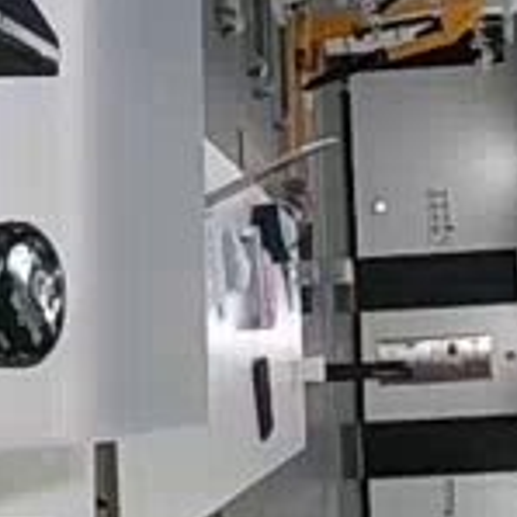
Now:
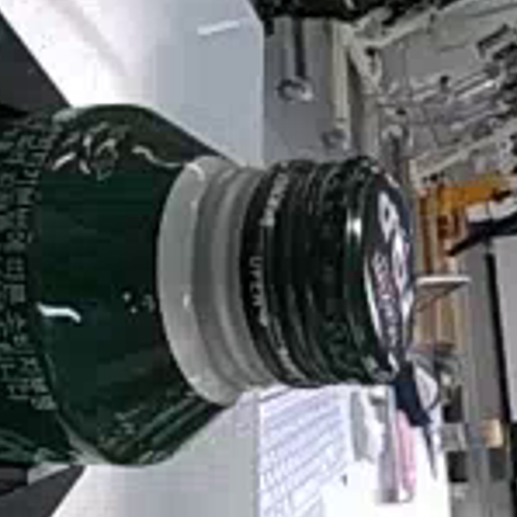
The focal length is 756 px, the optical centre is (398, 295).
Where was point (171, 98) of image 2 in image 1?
[113, 5]
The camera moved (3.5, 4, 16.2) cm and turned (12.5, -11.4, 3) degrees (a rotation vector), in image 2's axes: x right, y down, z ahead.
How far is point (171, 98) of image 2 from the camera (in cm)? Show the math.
Match in image 1: (113, 5)
Lens distortion: small
With the camera's turn undone = (113, 5) rotated by (-12.5, 11.4, -3) degrees = (276, 202)
Shift in x = 276 − 171 = 105 px
Pixels from centre = 276 − 398 = -122 px
Depth = (focal length × move right − pixels from centre × move ahead) ÷ shift = (756 × 3.5 − (-122) × 16.2) ÷ 105 = (2646 − (-1976.4)) ÷ 105 = 4622.4 ÷ 105 = 44.0 cm
